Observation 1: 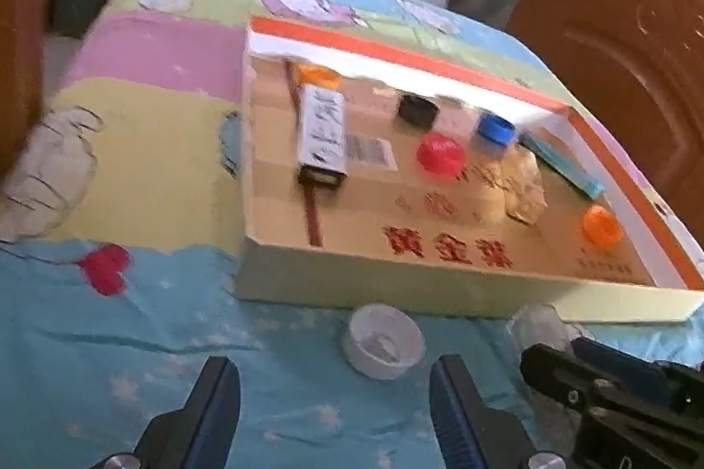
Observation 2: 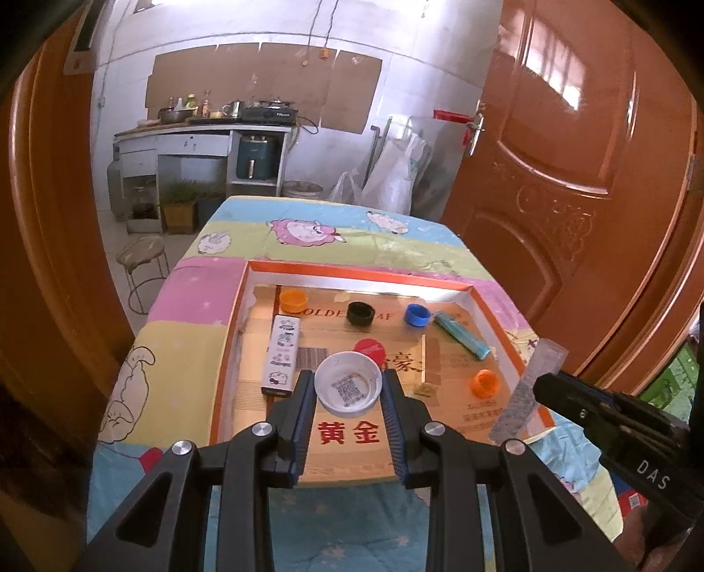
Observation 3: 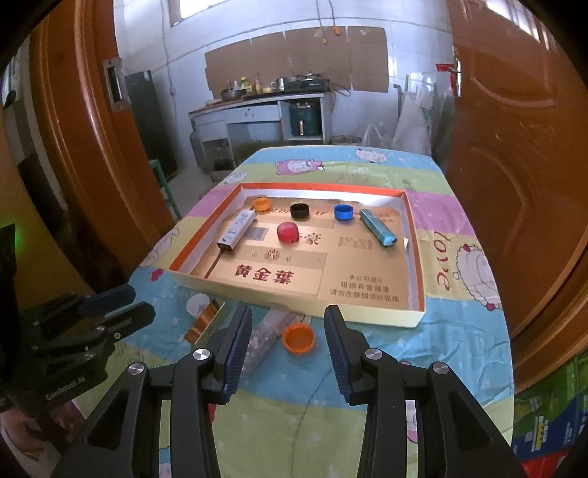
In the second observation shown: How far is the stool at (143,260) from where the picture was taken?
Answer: About 0.866 m.
